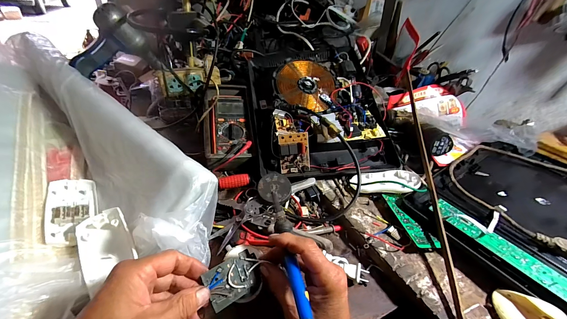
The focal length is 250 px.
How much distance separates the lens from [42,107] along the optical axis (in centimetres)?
42.4

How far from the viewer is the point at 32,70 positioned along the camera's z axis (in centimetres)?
44.7

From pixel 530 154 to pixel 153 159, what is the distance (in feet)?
2.61

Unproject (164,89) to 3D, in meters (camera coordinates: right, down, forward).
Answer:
(-0.266, -0.156, 0.548)

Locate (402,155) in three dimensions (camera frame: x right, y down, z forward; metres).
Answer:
(0.256, -0.009, 0.529)

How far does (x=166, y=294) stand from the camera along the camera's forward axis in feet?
0.86

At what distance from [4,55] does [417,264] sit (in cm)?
81.0

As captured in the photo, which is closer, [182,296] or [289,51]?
[182,296]

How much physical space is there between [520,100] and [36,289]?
1.07m

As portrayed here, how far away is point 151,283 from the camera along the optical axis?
0.767 feet

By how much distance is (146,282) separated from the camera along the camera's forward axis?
22.6 centimetres

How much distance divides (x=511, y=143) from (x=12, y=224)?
2.886ft

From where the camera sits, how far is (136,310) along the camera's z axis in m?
0.20

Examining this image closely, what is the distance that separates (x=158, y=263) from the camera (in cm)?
23.9

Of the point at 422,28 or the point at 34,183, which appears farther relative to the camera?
the point at 422,28

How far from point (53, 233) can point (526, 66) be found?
1.07 metres

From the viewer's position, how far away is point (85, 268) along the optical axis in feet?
0.92

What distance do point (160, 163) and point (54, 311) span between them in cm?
17.9

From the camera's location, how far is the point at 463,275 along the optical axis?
350mm

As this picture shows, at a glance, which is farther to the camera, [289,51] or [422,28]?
[422,28]

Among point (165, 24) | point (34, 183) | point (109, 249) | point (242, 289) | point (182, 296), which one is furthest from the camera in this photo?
point (165, 24)

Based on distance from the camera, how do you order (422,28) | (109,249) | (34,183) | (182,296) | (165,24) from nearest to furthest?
(182,296)
(109,249)
(34,183)
(165,24)
(422,28)

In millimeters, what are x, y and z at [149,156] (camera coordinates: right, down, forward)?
(-183, -4, 337)
